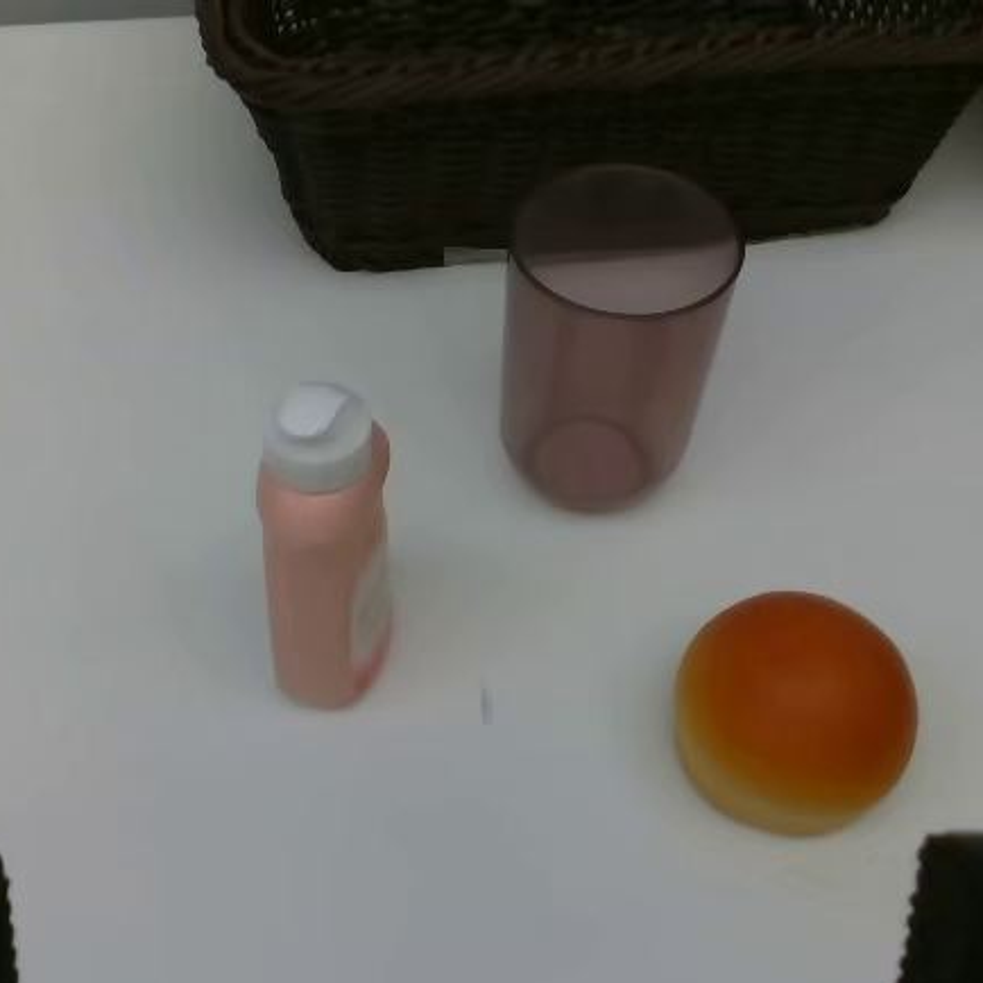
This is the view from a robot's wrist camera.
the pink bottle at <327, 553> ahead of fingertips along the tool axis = 221 millimeters.
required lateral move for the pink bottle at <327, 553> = Left.
